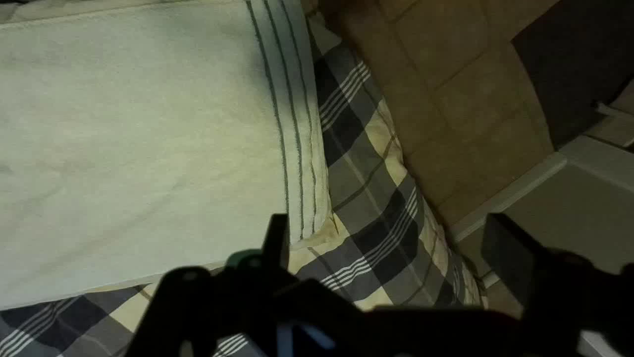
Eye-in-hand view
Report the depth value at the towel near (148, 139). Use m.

0.488

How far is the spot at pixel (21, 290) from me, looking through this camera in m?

0.547

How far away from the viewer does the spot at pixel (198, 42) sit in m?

0.472

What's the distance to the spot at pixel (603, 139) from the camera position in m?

1.466

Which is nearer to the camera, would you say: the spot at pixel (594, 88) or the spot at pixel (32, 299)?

spot at pixel (32, 299)

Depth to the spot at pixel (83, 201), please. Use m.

0.503

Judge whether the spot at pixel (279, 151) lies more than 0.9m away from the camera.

nope

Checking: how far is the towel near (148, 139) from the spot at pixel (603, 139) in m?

1.691

